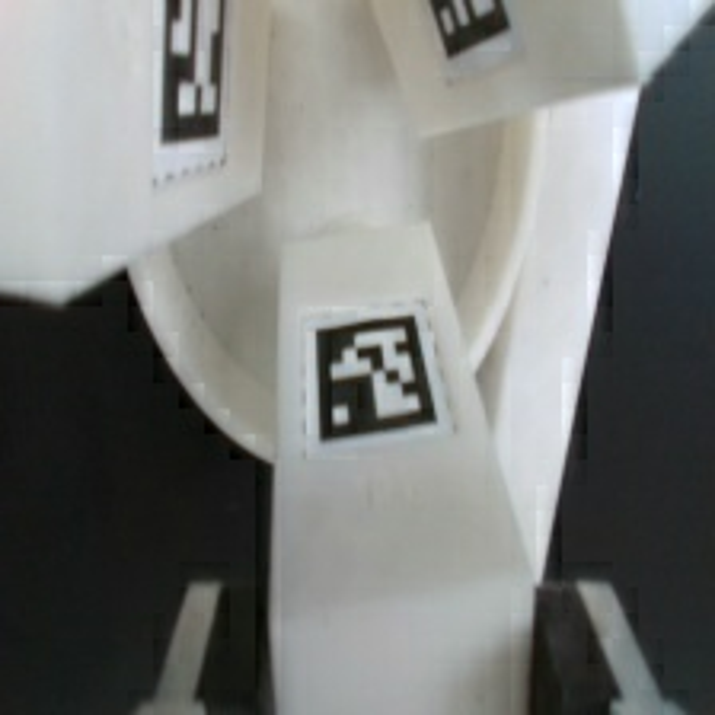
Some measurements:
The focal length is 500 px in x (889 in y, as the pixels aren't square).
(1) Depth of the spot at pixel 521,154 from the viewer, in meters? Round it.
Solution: 0.12 m
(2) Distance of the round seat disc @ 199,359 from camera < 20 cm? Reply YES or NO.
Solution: YES
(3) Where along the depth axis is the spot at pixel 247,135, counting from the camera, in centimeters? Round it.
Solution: 12 cm
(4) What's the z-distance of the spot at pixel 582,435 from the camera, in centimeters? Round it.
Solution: 17 cm
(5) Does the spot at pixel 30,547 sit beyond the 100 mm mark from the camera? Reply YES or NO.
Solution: YES
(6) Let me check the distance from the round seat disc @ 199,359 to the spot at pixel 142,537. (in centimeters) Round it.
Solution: 5 cm
